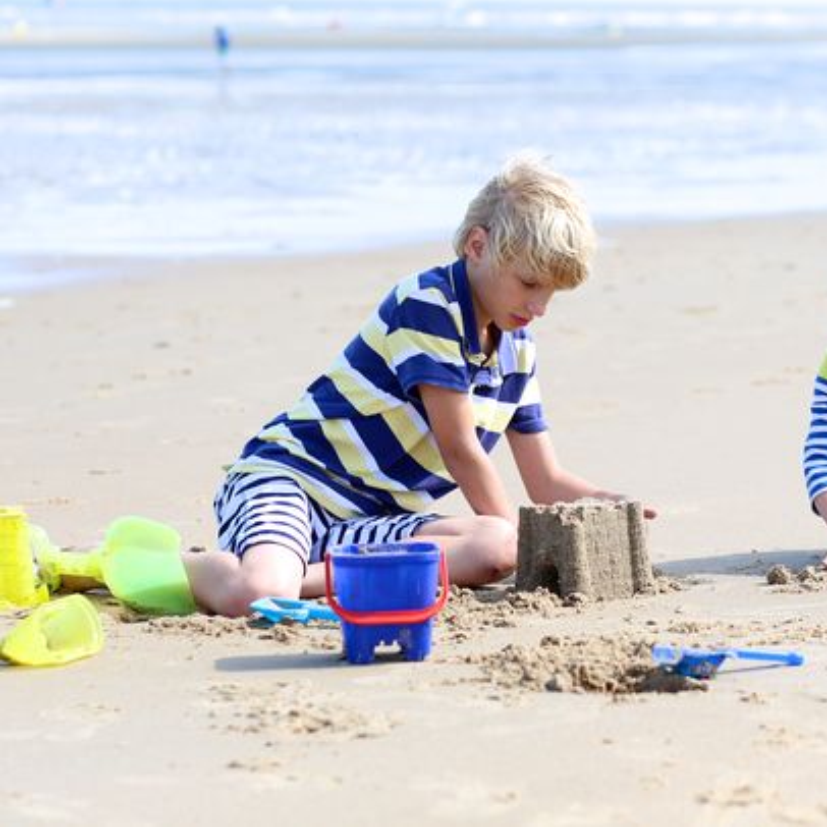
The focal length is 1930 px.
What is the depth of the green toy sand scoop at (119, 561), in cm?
452.0
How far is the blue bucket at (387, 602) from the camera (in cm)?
375.8
